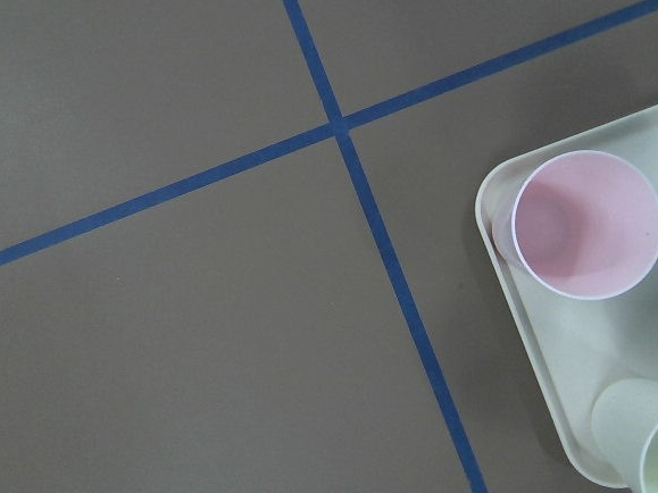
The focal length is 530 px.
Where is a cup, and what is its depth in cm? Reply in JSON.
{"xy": [582, 225], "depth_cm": 33.9}
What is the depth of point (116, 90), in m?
0.37
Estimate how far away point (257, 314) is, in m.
0.36
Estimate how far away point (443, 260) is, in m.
0.35
